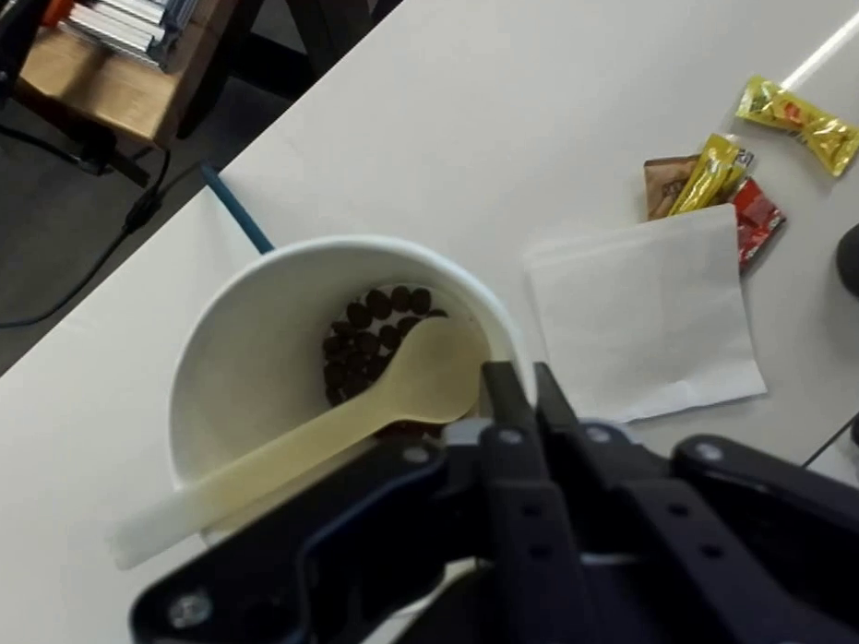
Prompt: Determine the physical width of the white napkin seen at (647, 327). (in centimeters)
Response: 12cm.

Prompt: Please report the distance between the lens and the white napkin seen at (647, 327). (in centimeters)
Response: 42cm.

